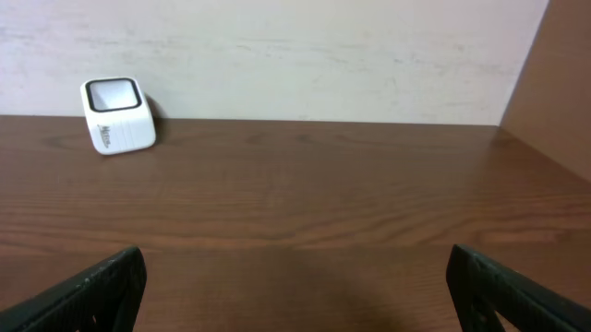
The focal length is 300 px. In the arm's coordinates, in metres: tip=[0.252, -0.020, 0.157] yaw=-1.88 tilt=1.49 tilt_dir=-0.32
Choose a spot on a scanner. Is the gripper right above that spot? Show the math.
Scanner: pixel (117, 114)
Going straight down, the gripper lands: below the picture
Offset right in the picture ~ -0.259 m
Offset up in the picture ~ 0.356 m
Picture right, in the arm's axes = (cos(yaw), sin(yaw)) = (cos(-1.88), sin(-1.88)) = (-0.304, -0.953)
Picture up, in the arm's axes = (-sin(yaw), cos(yaw)) = (0.953, -0.304)
Move = offset right * picture right + offset up * picture up = -0.259 * (-0.304, -0.953) + 0.356 * (0.953, -0.304) = (0.418, 0.139) m
Target = tip + move = (0.252, -0.020) + (0.418, 0.139) = (0.670, 0.119) m
Length of the move = sqrt(0.418**2 + 0.139**2) = 0.441 m
Lined up (within 0.02 m)? 0.441 >= 0.02, so no
